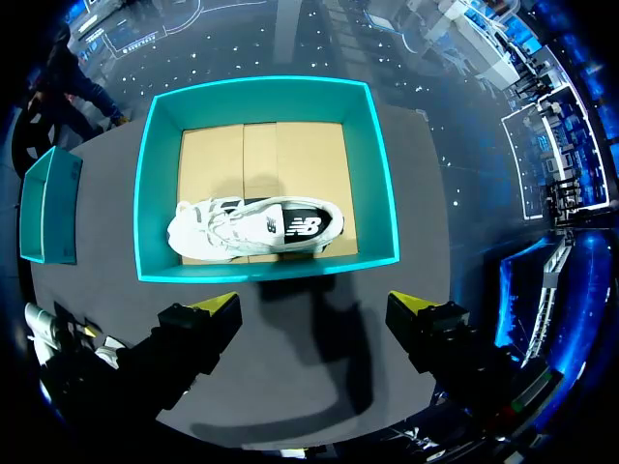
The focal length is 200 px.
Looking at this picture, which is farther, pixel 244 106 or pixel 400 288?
pixel 400 288

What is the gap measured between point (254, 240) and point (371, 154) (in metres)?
0.221

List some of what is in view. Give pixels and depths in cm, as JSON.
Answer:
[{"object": "white shoe", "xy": [256, 229], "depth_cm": 27.1}]

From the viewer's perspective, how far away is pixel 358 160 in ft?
1.175

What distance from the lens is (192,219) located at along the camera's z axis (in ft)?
0.899

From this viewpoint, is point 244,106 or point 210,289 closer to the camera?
point 244,106

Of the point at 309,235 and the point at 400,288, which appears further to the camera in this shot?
the point at 400,288

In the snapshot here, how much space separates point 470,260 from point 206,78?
190.0cm

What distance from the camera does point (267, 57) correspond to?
1.522 ft

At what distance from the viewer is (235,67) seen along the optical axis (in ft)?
1.331

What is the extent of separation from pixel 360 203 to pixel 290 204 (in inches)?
5.30

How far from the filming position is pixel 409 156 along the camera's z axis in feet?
1.493

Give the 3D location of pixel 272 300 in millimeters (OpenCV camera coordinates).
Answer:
(-79, 146, 365)

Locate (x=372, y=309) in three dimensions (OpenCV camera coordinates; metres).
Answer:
(0.126, 0.186, 0.400)

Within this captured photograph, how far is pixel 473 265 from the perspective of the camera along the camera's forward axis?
4.220 ft

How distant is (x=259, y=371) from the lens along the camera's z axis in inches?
13.50

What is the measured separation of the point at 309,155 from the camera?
397 millimetres

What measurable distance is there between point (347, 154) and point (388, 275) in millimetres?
272
